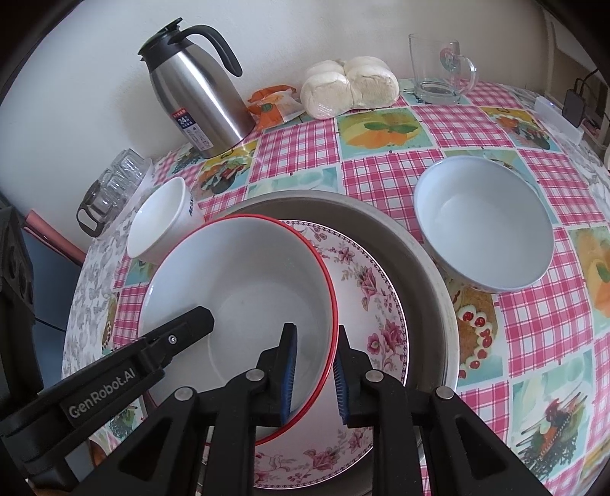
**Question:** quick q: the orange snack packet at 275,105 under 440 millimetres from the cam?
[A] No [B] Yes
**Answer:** [B] Yes

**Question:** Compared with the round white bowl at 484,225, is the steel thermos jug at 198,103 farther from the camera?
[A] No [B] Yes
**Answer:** [B] Yes

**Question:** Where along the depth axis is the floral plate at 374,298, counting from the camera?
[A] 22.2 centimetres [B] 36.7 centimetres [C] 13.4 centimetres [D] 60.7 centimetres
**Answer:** [C] 13.4 centimetres

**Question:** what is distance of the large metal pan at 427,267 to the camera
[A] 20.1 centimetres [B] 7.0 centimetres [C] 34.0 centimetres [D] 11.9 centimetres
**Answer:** [D] 11.9 centimetres

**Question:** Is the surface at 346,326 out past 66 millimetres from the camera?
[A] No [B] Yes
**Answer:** [B] Yes

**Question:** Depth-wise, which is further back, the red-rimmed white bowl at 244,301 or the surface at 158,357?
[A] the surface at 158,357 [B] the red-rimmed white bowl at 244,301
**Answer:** [B] the red-rimmed white bowl at 244,301

